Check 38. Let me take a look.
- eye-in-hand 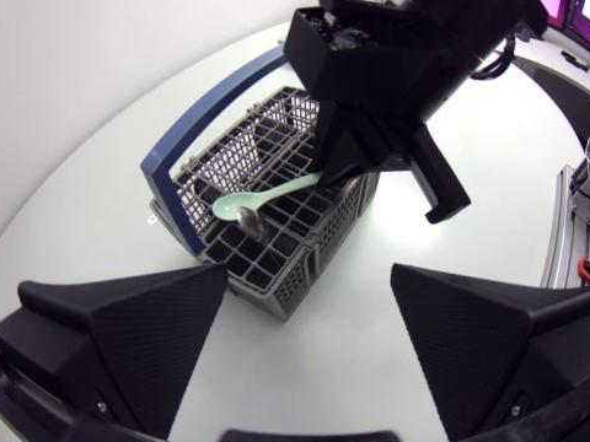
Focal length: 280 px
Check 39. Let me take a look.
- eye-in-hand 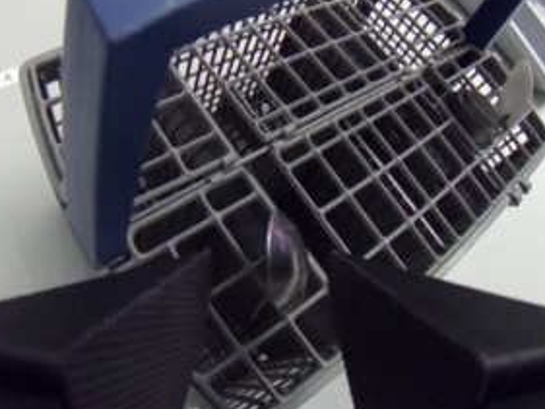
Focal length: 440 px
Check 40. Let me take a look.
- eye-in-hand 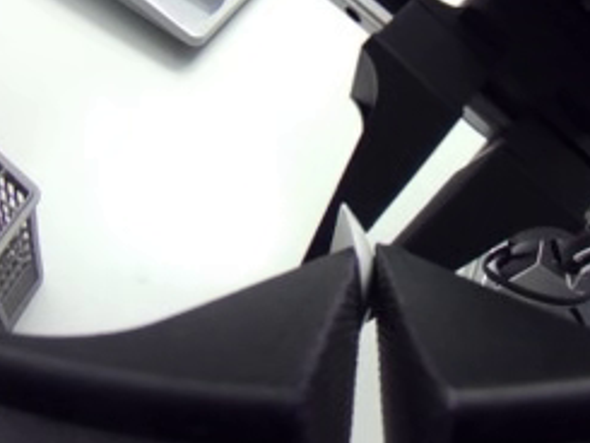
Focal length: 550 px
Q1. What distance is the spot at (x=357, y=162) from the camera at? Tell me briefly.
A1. 0.13 m.

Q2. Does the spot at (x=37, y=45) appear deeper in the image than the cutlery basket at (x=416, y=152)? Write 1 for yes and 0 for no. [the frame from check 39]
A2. 1

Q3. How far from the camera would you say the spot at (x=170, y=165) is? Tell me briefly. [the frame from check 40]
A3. The camera is 0.42 m from the spot at (x=170, y=165).

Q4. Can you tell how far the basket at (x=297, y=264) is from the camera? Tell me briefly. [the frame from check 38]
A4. Approximately 0.21 m.

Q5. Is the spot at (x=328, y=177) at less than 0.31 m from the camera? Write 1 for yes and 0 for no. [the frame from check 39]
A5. 1

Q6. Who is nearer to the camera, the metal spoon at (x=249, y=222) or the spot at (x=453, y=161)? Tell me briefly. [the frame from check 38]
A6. Should be the metal spoon at (x=249, y=222).

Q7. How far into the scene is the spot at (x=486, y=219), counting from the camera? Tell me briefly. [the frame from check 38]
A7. 0.33 m or so.

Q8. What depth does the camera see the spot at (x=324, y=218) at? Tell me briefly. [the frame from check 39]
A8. 0.15 m.

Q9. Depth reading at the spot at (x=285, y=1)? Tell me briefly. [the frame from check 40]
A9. The camera is 0.55 m from the spot at (x=285, y=1).

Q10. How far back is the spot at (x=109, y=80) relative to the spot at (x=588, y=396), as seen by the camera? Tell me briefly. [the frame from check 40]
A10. My estimate is 0.39 m.

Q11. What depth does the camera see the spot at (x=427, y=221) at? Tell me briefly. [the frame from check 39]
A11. Its depth is about 0.16 m.

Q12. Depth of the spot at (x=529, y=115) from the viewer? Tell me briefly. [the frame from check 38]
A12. I'd say 0.44 m.

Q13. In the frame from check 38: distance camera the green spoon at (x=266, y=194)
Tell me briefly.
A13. Estimated at 0.22 m.

